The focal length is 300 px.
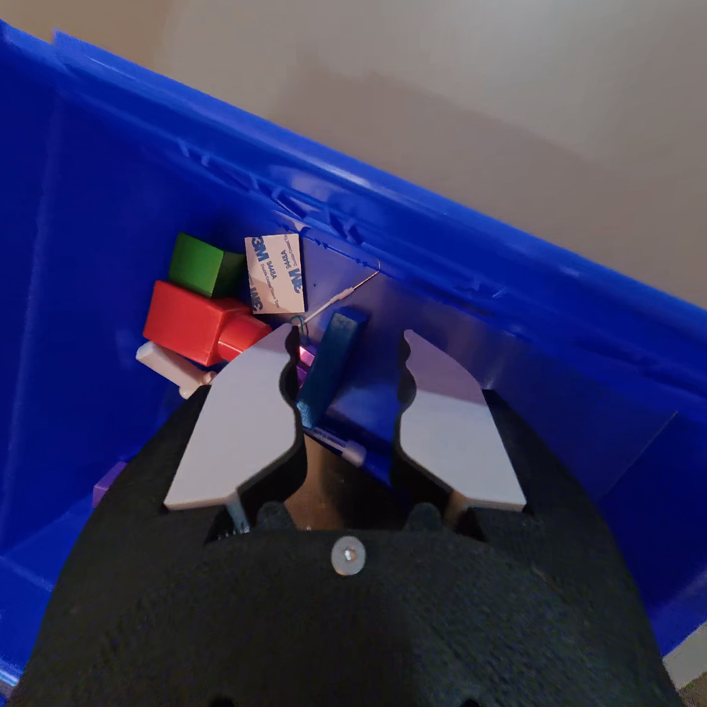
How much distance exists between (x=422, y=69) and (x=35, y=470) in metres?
0.26

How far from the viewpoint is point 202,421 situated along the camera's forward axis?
0.08 metres

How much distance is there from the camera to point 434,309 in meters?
0.16

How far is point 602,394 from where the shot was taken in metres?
0.15

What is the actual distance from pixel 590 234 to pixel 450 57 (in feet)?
0.34

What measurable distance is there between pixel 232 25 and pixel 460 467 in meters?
0.22

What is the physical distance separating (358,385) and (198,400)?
0.324 ft

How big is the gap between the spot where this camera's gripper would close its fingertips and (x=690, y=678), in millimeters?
299

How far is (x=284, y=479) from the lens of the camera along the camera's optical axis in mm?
70

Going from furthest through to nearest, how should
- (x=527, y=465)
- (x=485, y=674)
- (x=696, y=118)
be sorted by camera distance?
(x=696, y=118), (x=527, y=465), (x=485, y=674)

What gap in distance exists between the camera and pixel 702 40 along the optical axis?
0.12 metres

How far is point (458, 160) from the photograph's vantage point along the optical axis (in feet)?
0.47

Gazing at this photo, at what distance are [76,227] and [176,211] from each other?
4.2cm

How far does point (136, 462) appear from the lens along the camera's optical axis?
69mm

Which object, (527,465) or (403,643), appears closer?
(403,643)

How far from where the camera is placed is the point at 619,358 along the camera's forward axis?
94 millimetres

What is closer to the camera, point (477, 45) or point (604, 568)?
point (604, 568)

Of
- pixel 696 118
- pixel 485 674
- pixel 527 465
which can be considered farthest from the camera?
pixel 696 118

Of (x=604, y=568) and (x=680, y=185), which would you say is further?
(x=680, y=185)

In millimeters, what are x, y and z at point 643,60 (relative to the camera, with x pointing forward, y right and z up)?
(125, 122, 124)

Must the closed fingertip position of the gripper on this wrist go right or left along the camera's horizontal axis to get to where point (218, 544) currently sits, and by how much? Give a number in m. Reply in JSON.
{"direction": "left", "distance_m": 0.022}

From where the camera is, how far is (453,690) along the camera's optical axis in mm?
37

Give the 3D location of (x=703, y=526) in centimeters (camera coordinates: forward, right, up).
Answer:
(12.4, 14.6, -7.2)

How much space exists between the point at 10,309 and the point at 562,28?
242 mm

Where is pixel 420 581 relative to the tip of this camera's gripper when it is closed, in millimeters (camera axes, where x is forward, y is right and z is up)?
(-97, 12, -46)

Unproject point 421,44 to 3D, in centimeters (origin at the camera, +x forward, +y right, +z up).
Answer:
(13.6, 3.1, 14.2)

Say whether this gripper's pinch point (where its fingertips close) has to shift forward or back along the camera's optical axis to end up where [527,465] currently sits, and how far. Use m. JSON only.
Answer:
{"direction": "back", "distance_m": 0.075}
